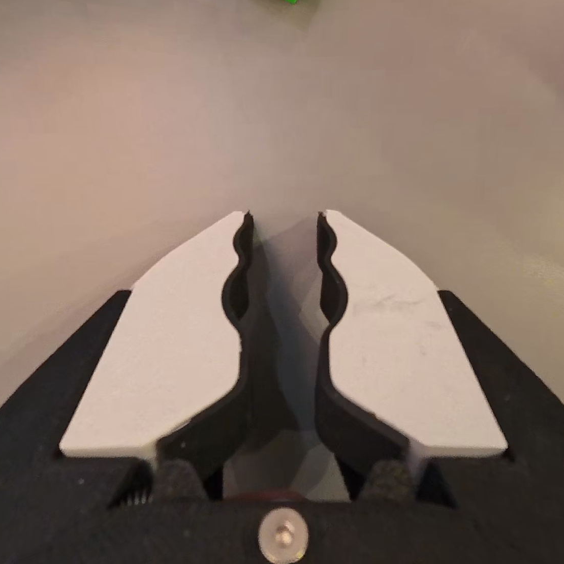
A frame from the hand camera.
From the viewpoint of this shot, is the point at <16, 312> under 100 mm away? no
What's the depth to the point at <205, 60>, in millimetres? 150 mm
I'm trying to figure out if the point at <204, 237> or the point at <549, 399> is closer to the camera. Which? the point at <549, 399>
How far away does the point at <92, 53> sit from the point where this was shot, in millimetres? 151 mm
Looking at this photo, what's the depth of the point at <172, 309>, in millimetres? 89 mm
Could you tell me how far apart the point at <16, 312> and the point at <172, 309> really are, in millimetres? 88 mm
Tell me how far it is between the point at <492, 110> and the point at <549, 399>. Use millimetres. 119 mm
